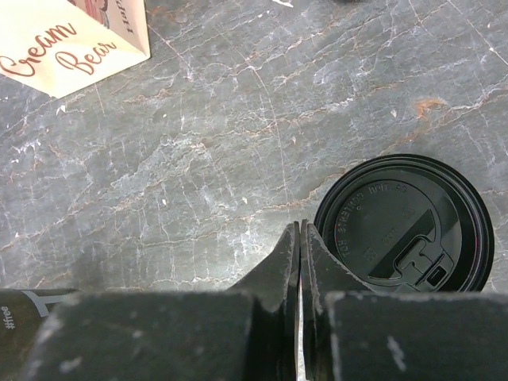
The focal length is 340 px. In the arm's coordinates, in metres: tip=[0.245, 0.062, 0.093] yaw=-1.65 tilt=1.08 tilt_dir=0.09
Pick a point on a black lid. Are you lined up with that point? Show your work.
Black lid: pixel (403, 221)
Where the gripper would land if it went straight down: (341, 237)
Error right in the picture ≈ 0.042 m
Error up in the picture ≈ 0.005 m
Picture right, in the arm's axes = (cos(yaw), sin(yaw)) = (cos(-1.65), sin(-1.65)) = (-0.079, -0.997)
Picture up, in the arm's axes = (-sin(yaw), cos(yaw)) = (0.997, -0.079)
Move = error right · picture right + error up · picture up = 0.042 · (-0.079, -0.997) + 0.005 · (0.997, -0.079) = (0.002, -0.042) m
New position = tip + move = (0.245, 0.062) + (0.002, -0.042) = (0.247, 0.020) m
Length of the move = √(0.002² + (-0.042)²) = 0.042 m
Lined up (within 0.02 m)? 0.042 ≥ 0.02, so no
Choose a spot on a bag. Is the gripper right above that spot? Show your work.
Bag: pixel (57, 43)
Where the gripper would land if it went straight down: (341, 237)
Error right in the picture ≈ -0.216 m
Error up in the picture ≈ 0.154 m
Picture right, in the arm's axes = (cos(yaw), sin(yaw)) = (cos(-1.65), sin(-1.65)) = (-0.079, -0.997)
Picture up, in the arm's axes = (-sin(yaw), cos(yaw)) = (0.997, -0.079)
Move = error right · picture right + error up · picture up = -0.216 · (-0.079, -0.997) + 0.154 · (0.997, -0.079) = (0.171, 0.203) m
New position = tip + move = (0.245, 0.062) + (0.171, 0.203) = (0.416, 0.265) m
Length of the move = √(0.171² + 0.203²) = 0.265 m
Lined up (within 0.02 m)? 0.265 ≥ 0.02, so no
